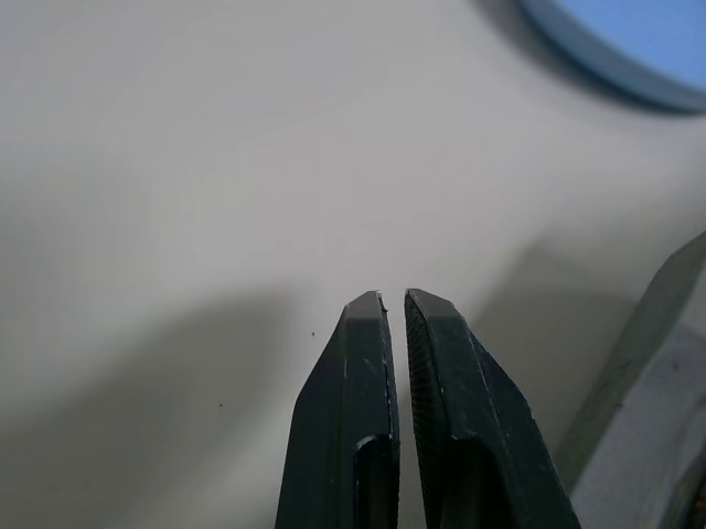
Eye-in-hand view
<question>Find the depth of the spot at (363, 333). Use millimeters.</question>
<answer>77 mm</answer>
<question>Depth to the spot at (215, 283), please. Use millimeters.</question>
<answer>132 mm</answer>
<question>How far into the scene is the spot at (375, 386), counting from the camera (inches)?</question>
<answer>2.6 in</answer>
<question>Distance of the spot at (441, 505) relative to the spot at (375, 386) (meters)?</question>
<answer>0.020 m</answer>
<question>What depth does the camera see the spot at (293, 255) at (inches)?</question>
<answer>5.6 in</answer>
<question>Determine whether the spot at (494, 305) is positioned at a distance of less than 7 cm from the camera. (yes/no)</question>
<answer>No</answer>
